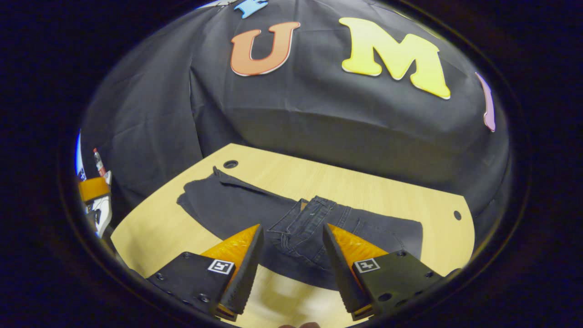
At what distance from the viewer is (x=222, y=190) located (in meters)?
0.330

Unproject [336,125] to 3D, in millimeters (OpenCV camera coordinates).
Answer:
(133, -145, 416)

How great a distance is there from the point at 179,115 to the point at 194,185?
1.459 ft

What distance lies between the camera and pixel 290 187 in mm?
384

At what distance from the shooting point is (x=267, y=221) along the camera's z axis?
258 millimetres

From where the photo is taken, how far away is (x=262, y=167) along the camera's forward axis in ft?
1.524

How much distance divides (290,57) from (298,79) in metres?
0.099

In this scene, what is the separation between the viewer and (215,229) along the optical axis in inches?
9.38

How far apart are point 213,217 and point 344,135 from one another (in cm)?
43.4

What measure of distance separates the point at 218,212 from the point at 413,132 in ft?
1.852

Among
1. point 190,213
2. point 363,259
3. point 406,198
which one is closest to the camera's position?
point 363,259

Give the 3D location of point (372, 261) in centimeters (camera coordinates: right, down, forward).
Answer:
(5.0, 6.7, 6.3)

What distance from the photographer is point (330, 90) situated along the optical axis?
1.198 ft

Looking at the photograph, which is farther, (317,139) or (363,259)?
(317,139)

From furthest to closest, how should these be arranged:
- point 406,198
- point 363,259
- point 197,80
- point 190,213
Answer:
point 197,80, point 406,198, point 190,213, point 363,259

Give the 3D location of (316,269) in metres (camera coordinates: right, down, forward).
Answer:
(0.036, 0.177, 0.171)

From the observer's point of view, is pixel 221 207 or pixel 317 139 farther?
pixel 317 139

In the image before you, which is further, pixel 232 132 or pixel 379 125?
pixel 232 132

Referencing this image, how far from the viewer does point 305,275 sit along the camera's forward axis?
16.8 centimetres

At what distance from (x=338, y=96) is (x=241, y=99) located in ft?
1.100

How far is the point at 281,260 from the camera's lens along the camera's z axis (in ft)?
0.622

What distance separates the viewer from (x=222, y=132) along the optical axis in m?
0.566

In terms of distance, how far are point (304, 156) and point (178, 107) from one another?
630mm
